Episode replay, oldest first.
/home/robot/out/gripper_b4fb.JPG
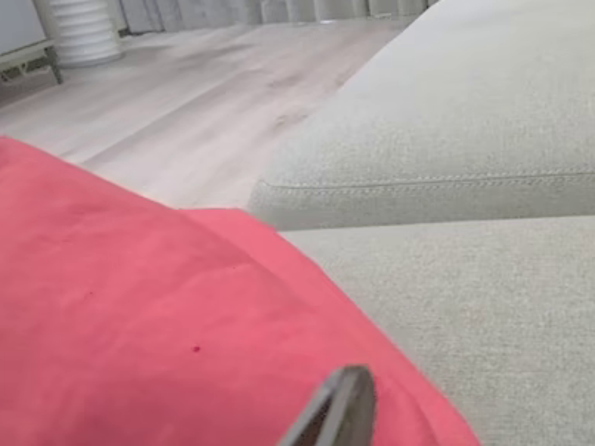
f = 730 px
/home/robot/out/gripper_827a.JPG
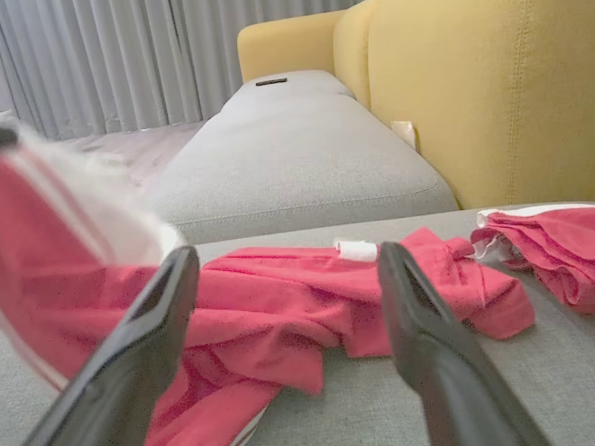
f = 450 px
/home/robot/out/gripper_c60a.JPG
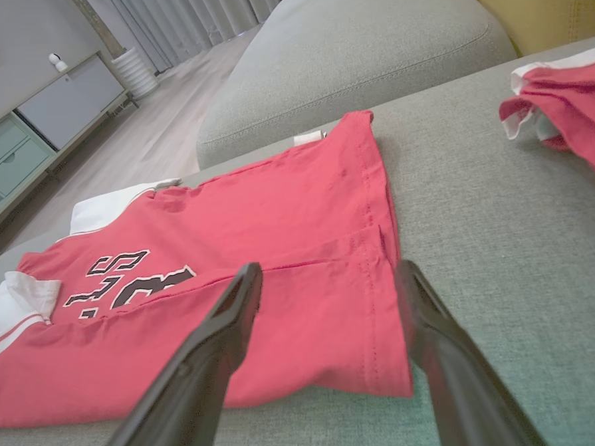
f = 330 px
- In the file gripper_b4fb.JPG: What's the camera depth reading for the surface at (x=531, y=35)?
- Somewhere near 880 millimetres.
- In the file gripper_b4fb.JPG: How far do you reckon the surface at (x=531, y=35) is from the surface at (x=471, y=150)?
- They're about 340 millimetres apart.
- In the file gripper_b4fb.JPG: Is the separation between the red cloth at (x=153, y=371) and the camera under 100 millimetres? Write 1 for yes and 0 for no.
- 0
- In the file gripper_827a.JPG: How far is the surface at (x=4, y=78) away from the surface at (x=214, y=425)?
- ~4374 millimetres
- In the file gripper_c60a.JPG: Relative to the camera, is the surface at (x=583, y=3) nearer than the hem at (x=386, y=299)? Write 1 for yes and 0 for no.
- 0
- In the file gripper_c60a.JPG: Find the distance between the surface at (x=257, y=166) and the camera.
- Estimated at 316 millimetres.
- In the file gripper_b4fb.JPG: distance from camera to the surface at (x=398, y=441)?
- Depth: 121 millimetres.
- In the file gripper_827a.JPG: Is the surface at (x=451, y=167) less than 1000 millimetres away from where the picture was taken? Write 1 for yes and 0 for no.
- 1
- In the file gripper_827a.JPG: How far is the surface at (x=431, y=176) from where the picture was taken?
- It's roughly 731 millimetres from the lens.
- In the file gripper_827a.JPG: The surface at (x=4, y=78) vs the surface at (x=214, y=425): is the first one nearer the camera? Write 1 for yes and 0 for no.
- 0
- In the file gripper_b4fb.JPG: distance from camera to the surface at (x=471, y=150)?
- I'd say 616 millimetres.
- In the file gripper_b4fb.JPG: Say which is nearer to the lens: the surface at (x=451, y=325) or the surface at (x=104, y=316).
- the surface at (x=104, y=316)
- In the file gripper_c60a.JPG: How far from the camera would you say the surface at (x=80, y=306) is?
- 269 millimetres from the camera.
